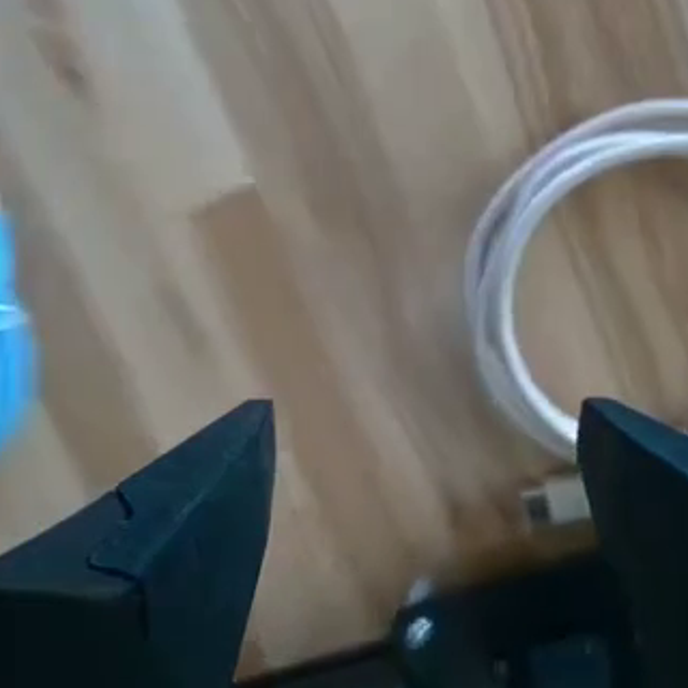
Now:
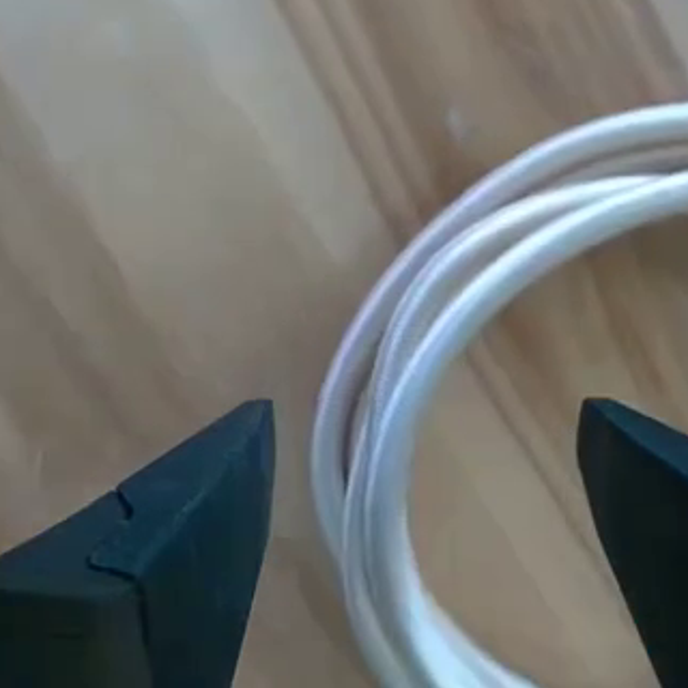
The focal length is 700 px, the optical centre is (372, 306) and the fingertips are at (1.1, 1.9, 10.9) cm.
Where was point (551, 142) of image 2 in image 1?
[618, 110]
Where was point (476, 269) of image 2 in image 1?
[561, 171]
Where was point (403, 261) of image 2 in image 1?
[530, 162]
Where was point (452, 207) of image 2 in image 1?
[560, 137]
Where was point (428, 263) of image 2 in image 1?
[541, 166]
